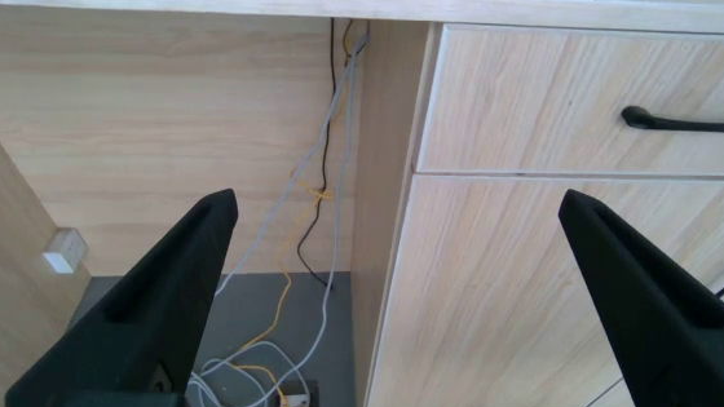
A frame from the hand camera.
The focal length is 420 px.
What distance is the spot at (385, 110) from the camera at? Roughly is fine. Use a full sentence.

The range from the camera to the spot at (385, 110) is 482 mm.

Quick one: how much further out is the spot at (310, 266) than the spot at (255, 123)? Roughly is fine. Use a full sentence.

From the viewpoint, the spot at (310, 266) is farther than the spot at (255, 123) by approximately 338 mm.

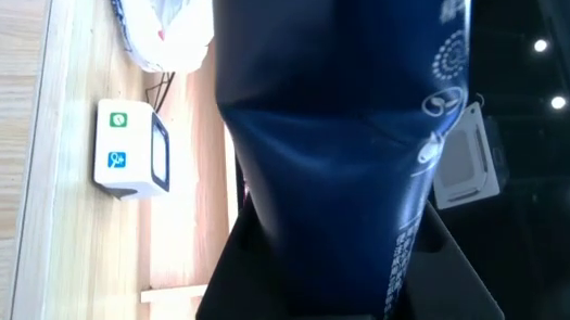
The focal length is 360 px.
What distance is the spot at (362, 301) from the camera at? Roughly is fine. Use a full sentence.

The range from the camera to the spot at (362, 301) is 66 mm.

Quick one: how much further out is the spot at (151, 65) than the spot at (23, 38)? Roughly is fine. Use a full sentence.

From the viewpoint, the spot at (151, 65) is farther than the spot at (23, 38) by approximately 236 mm.

